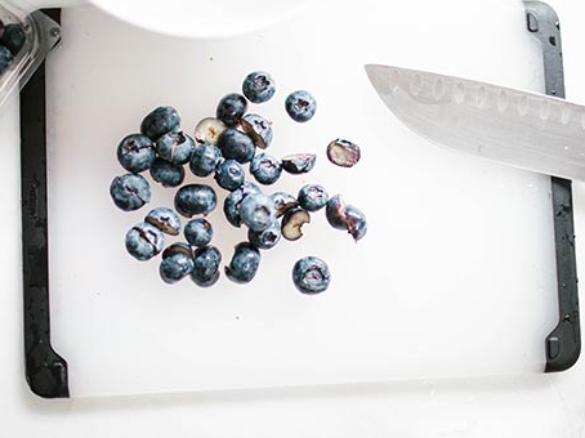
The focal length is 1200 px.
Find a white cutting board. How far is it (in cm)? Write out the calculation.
Pixel: (406, 187)
Endpoints: (50, 210), (549, 214)
Span in the image = sqrt((549 - 50)**2 + (214 - 210)**2) = 499 px
Real span ~ 24.0 cm
Depth = focal length * real span / span in the image = 1200 * 24.0 / 499 = 57.7 cm
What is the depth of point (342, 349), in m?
0.58
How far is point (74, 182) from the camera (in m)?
0.57
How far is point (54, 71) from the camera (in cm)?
57.5
